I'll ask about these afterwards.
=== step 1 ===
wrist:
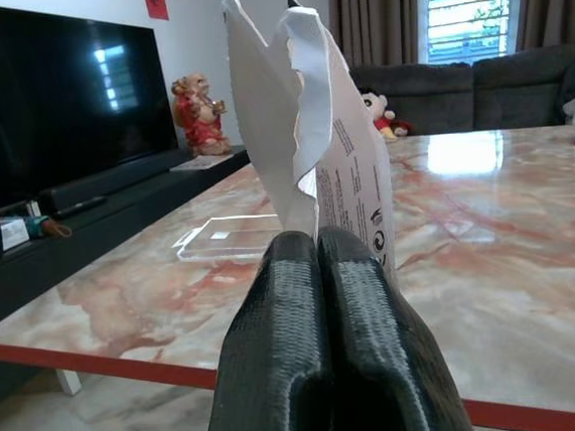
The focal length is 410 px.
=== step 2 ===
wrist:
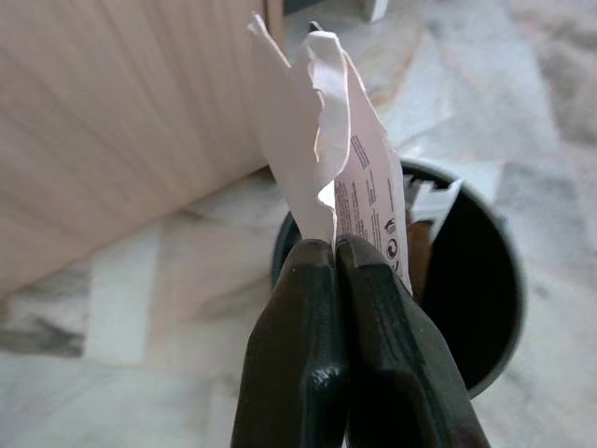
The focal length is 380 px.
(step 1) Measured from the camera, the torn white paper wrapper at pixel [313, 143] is 10.9 centimetres away.
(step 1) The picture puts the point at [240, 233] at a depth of 51.1 centimetres.
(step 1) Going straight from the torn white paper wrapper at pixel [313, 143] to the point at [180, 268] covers 35.8 centimetres.
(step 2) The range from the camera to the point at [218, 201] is 81.1 centimetres.
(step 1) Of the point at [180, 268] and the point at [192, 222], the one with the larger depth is the point at [192, 222].
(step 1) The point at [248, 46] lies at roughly 13.4 centimetres from the camera.
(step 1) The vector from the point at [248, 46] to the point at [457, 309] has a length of 25.3 centimetres.
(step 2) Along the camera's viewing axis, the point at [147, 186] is 53.9 centimetres out.
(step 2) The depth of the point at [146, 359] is 66.2 centimetres.
